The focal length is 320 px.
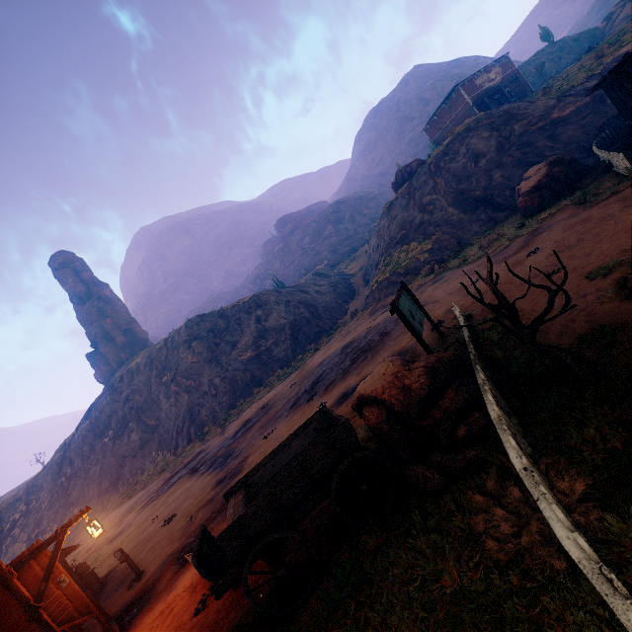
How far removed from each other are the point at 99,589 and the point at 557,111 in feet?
128

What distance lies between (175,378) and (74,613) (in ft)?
110

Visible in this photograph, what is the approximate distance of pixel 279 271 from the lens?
71375 mm

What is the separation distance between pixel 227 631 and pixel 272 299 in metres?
35.3

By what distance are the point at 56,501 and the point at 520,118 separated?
62107 millimetres

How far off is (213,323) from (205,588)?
37213mm

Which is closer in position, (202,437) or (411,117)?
(202,437)

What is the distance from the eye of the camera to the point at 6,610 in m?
6.82

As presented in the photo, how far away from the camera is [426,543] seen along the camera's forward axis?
3.89 metres

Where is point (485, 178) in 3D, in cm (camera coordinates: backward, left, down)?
(-2561, -1373, -1116)

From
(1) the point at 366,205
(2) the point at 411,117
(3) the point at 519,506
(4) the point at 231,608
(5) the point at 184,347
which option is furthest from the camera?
(2) the point at 411,117

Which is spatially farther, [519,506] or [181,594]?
[181,594]

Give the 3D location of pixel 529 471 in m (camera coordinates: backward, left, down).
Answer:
(-2.97, -2.01, 1.46)

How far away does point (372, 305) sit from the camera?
27.7 metres

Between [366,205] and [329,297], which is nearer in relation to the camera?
[329,297]

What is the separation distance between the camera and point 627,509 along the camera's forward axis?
10.3 ft

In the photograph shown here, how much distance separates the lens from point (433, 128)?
45594mm

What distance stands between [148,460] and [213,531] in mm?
32053

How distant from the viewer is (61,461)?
4403cm

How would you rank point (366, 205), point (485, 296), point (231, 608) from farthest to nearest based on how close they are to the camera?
point (366, 205) > point (485, 296) > point (231, 608)

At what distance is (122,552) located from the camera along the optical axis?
11438mm

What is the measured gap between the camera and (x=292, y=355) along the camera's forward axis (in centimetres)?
3334

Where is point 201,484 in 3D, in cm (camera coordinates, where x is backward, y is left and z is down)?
(-1544, 557, 823)
